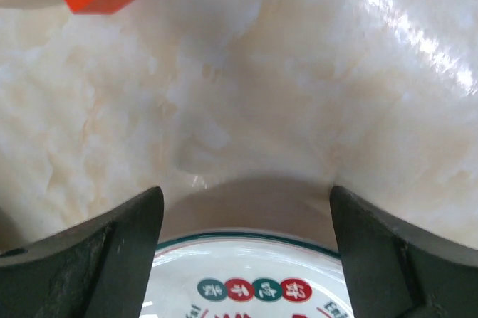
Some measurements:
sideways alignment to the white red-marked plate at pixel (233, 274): 8 mm left
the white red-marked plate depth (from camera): 167 mm
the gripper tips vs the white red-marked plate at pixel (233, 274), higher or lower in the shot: higher
